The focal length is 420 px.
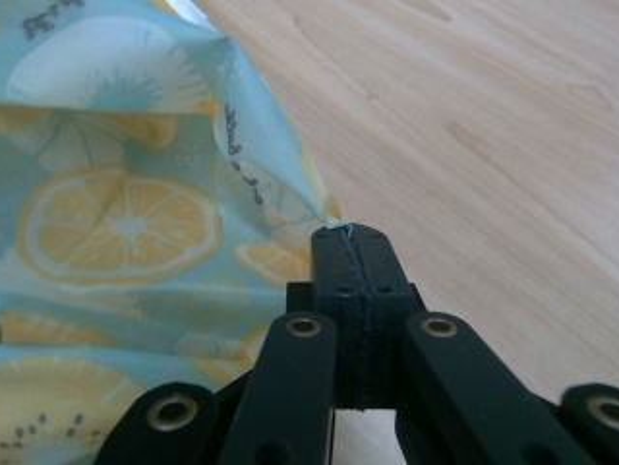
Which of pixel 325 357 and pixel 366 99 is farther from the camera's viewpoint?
pixel 366 99

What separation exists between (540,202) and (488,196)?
0.021 meters

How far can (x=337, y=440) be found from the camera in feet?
0.431

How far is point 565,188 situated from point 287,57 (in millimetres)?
131

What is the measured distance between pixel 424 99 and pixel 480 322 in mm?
97

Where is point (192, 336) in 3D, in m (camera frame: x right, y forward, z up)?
(-0.033, 0.118, -0.029)

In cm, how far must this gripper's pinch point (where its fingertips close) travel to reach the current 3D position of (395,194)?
6.2

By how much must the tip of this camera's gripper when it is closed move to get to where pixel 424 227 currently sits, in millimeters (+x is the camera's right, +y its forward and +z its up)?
(35, 47, 8)

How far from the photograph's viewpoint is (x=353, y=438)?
0.429 feet

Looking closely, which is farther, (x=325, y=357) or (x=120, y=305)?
(x=120, y=305)

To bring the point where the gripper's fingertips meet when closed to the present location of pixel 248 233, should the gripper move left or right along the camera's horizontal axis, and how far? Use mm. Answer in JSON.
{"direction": "left", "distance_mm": 29}

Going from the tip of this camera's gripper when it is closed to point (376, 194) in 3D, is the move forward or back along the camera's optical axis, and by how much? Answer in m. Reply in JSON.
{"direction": "forward", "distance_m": 0.052}

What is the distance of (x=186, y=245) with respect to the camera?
138 millimetres

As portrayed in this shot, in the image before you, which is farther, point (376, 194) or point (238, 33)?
point (238, 33)

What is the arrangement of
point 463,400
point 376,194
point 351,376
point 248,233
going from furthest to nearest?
point 376,194
point 248,233
point 351,376
point 463,400

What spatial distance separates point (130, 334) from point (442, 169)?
5.04 inches

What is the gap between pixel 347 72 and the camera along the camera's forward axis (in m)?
0.188

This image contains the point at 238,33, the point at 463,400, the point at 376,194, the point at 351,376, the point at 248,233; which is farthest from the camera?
the point at 238,33

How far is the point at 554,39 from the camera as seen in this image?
0.653ft

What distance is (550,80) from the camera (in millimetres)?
189

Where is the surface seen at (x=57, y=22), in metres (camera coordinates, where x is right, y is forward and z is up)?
(-0.089, 0.148, 0.074)

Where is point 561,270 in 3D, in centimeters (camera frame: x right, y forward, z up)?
(9.3, 15.4, -1.4)

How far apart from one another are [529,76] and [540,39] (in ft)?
0.082

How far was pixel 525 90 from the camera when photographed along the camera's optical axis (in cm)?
18.7

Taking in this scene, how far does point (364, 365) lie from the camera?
0.080 metres

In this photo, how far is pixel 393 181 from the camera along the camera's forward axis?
0.549ft

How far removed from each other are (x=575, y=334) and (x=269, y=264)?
109mm
